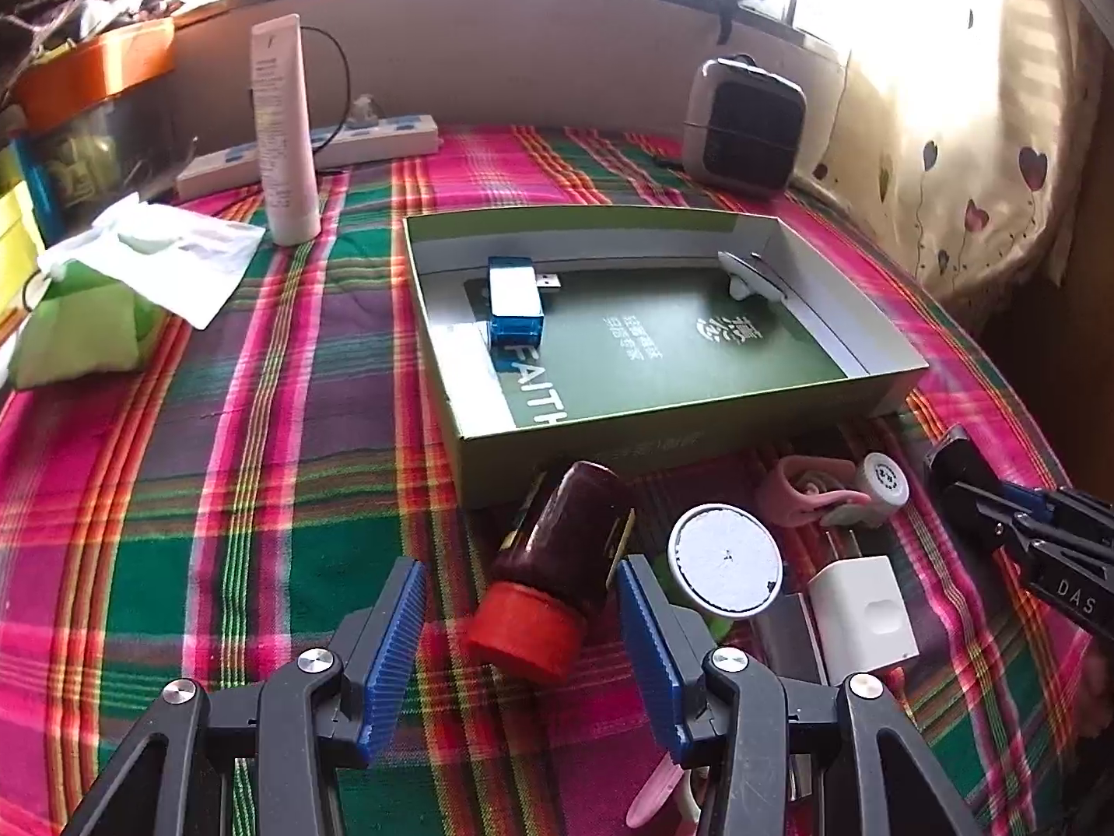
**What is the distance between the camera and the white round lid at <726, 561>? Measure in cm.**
11.3 cm

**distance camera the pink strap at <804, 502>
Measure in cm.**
14.4 cm

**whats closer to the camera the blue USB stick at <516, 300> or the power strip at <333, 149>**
The blue USB stick

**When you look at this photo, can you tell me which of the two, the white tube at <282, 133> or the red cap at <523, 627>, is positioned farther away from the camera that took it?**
The white tube

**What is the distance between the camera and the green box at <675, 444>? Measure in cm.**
15.4 cm

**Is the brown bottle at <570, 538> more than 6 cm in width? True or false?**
False

